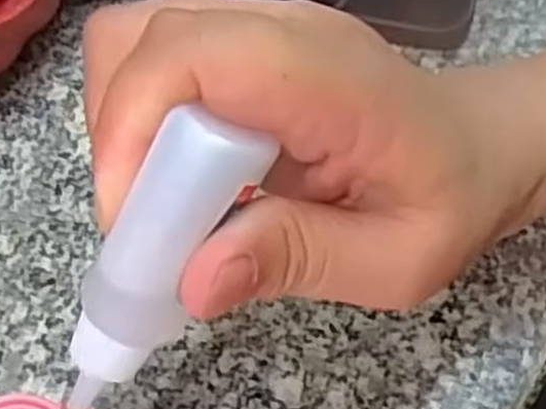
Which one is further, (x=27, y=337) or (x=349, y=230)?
(x=27, y=337)

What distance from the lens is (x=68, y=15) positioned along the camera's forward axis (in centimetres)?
34.7

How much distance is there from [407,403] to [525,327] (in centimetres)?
4.9

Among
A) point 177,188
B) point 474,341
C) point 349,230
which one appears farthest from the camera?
point 474,341

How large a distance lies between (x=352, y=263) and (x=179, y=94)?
0.050 meters

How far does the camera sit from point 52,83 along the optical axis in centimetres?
32.7

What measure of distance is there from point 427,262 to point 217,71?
0.063 metres

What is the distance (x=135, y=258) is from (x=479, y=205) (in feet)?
0.262

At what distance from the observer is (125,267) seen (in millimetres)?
156

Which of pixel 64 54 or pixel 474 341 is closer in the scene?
pixel 474 341

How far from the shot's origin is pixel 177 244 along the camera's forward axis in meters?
0.151

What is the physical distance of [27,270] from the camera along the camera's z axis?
0.285m

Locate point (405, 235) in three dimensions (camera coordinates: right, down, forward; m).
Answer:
(0.028, 0.007, 0.175)

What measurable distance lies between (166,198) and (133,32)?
0.117 feet

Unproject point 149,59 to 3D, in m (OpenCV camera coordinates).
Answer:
(-0.022, -0.026, 0.151)

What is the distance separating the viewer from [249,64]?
0.498 feet

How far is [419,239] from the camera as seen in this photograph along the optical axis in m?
0.175

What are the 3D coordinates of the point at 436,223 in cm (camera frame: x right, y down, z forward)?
(3.5, 0.4, 17.7)

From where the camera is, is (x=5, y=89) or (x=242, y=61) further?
(x=5, y=89)

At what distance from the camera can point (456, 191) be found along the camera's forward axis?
0.178m

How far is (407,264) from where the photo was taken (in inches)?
6.89

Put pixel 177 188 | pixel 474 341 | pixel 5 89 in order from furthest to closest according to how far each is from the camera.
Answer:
pixel 5 89
pixel 474 341
pixel 177 188

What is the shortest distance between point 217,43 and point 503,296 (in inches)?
6.54
